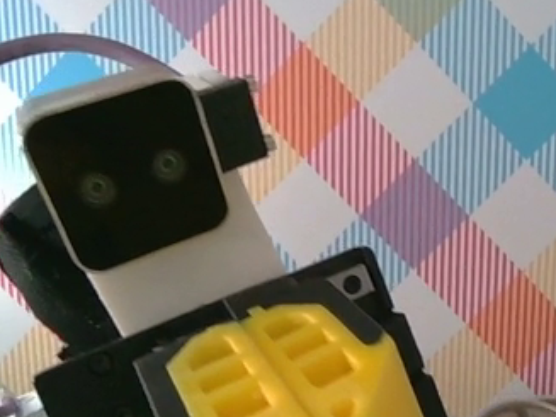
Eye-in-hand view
[request] So how far is pixel (x=124, y=283) from pixel (x=308, y=179) in cm?
[reply] 58.0
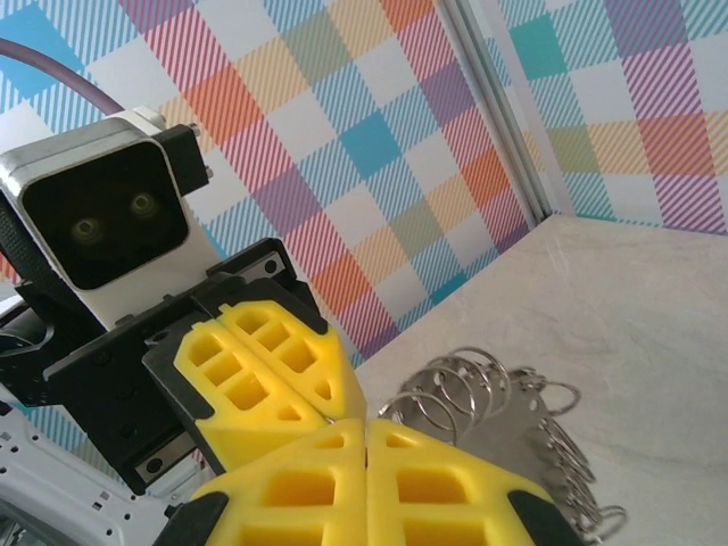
[request] So how far is pixel (x=187, y=316) from pixel (x=377, y=110) in cm?
[reply] 67.5
